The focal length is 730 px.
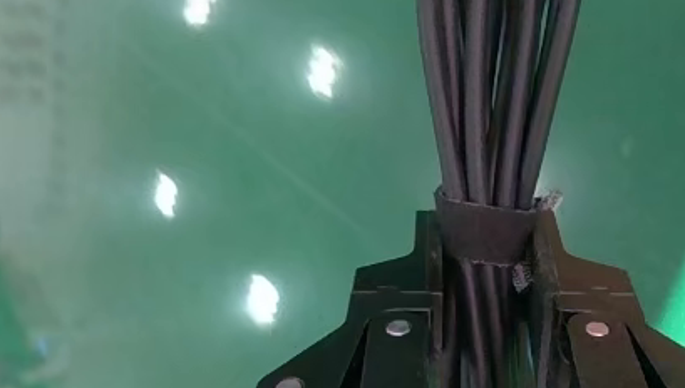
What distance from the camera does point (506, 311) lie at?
0.149 m

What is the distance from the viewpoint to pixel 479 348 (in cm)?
14.9

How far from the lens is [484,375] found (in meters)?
0.149

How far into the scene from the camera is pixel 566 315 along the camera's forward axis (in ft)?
0.398

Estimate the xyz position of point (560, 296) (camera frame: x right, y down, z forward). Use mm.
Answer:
(39, 19, 126)

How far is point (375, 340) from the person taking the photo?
0.117m

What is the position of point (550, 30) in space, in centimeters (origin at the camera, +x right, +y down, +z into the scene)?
(4.2, -3.3, 14.2)

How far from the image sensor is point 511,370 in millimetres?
149

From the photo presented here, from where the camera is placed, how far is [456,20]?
144 millimetres

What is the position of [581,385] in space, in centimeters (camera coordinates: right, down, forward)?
(3.5, 2.8, 10.1)

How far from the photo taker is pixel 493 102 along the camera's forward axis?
0.486 feet

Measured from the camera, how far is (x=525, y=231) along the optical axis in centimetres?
14.7
